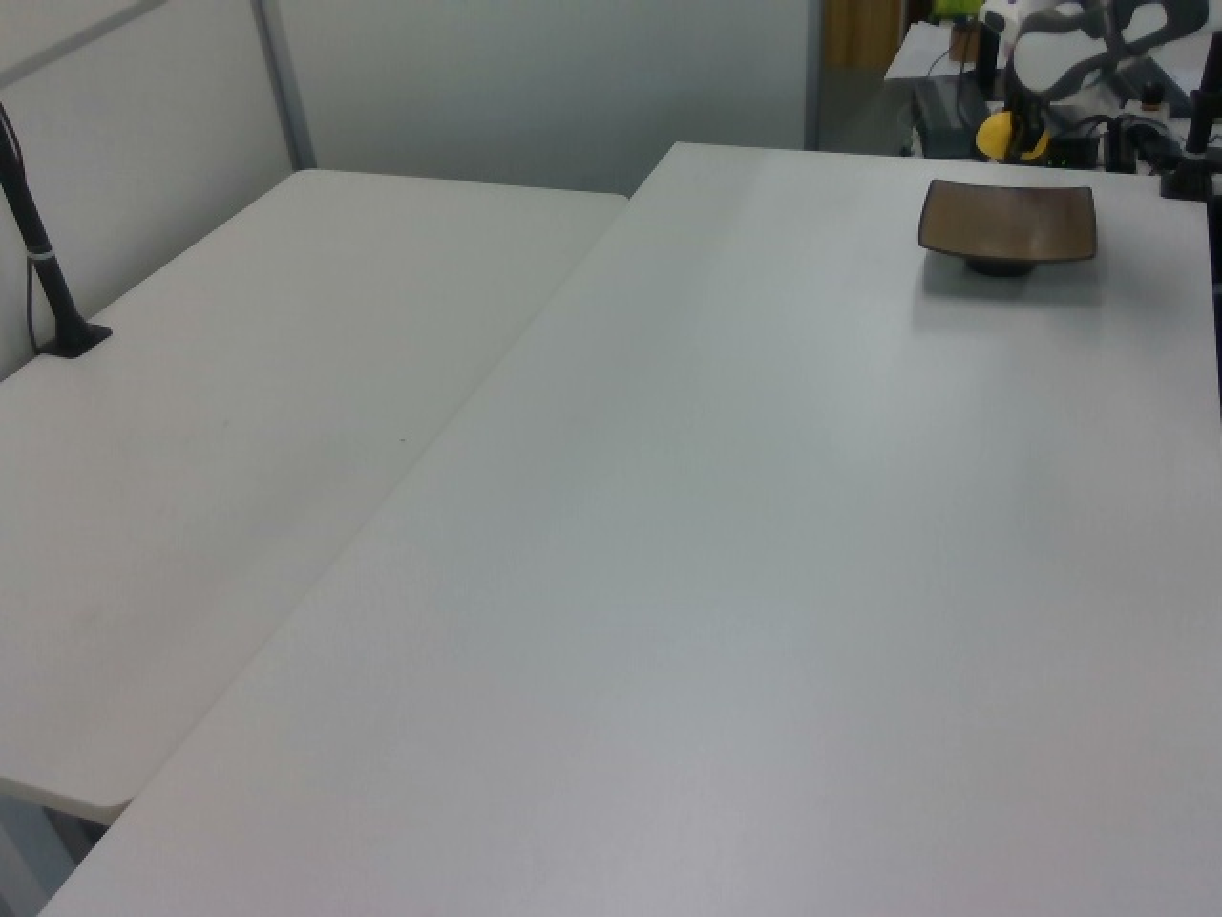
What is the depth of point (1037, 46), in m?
1.285
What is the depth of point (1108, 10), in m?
1.197
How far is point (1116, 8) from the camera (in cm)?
118.9
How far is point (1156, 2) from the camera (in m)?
1.147
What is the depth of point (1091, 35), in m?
1.224
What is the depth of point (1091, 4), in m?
1.283
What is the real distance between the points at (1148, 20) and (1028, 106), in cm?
33.9
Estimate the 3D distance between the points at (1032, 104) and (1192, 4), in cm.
37.7
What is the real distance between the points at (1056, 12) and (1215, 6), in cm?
20.2
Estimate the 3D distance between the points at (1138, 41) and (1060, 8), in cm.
13.9
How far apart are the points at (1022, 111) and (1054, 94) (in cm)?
21.7
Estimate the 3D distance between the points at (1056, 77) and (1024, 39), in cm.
5.9
